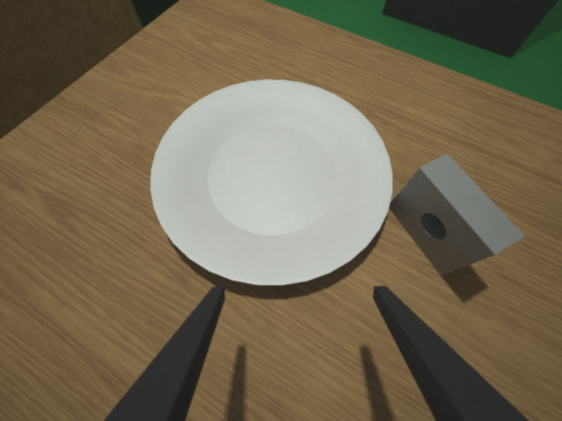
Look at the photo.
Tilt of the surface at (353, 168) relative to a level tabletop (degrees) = 21
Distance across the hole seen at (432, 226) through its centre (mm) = 25
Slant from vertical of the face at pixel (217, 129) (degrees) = 69
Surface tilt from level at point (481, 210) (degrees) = 0
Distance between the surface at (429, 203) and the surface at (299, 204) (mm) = 111
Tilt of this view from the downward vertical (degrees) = 25
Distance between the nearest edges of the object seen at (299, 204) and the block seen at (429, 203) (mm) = 4
